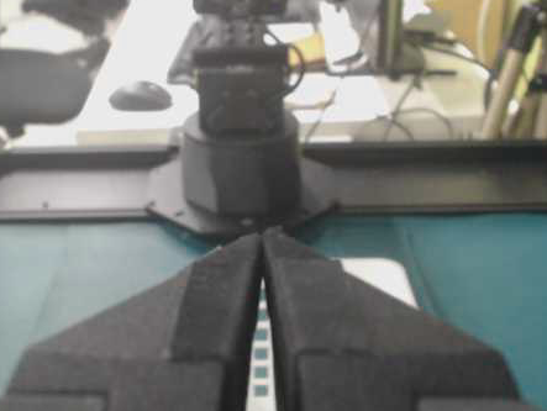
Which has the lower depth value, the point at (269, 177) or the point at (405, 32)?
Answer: The point at (269, 177).
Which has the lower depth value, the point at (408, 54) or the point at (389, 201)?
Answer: The point at (389, 201).
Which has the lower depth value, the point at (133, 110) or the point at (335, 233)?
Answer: The point at (335, 233).
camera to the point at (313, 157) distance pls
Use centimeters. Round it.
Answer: Around 91 centimetres.
